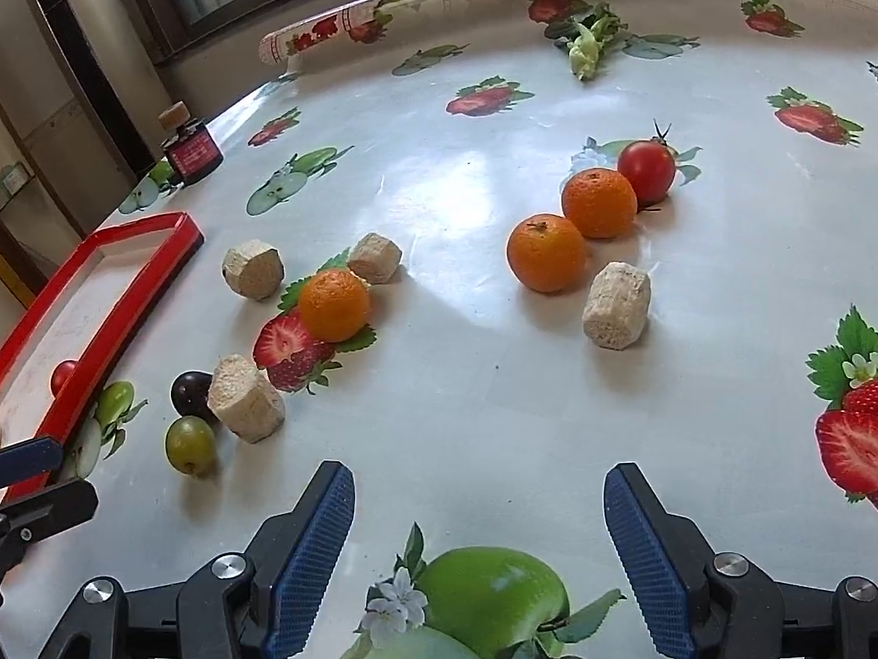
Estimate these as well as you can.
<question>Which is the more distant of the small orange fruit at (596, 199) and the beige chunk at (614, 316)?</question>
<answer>Looks like the small orange fruit.</answer>
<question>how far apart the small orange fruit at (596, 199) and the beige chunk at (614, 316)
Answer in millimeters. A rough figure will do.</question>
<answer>Approximately 68 mm.</answer>
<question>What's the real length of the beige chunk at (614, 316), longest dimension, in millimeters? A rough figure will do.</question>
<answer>Estimated 34 mm.</answer>
